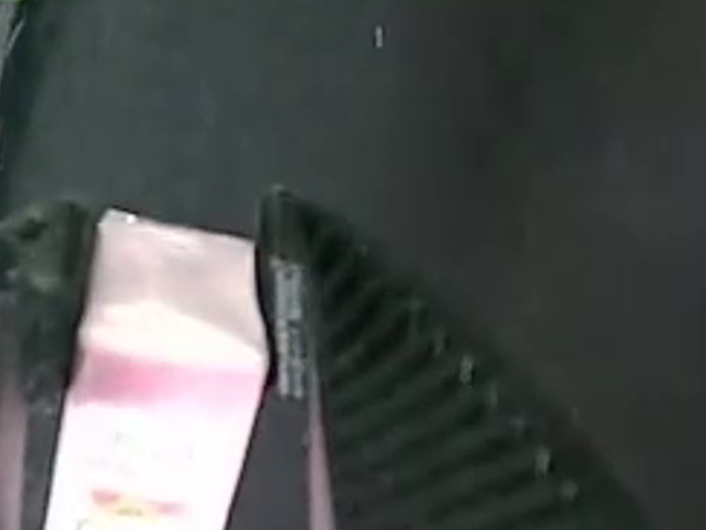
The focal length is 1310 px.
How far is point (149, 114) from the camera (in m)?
0.203
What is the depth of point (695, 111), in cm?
20.0
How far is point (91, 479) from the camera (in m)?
0.129
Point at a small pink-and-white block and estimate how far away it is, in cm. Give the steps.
Pixel: (143, 502)
Opposite edges: (53, 469), (229, 504)
Span in pixels = sqrt((229 - 53)**2 + (504 - 469)**2) = 179 px
Physical span ~ 1.8 cm
Distance = focal length * physical span / span in pixels = 1310 * 1.8 / 179 = 13.2 cm
